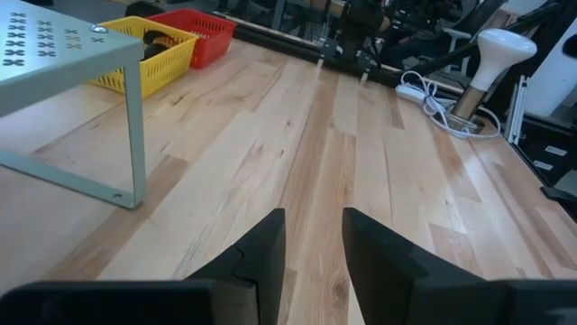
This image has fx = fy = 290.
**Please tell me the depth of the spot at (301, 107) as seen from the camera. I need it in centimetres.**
Maybe 48.2cm.

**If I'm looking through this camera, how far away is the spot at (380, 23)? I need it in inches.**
I'd estimate 24.4in.

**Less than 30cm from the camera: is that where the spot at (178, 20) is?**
No.

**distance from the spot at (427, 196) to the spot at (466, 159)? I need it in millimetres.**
About 168mm.

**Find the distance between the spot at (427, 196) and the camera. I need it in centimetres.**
Estimated at 36.9cm.

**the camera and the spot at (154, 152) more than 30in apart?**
No.

